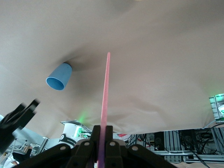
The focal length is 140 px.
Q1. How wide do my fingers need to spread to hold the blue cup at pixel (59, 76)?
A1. 2.9 inches

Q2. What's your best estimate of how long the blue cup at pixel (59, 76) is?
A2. 4.7 inches

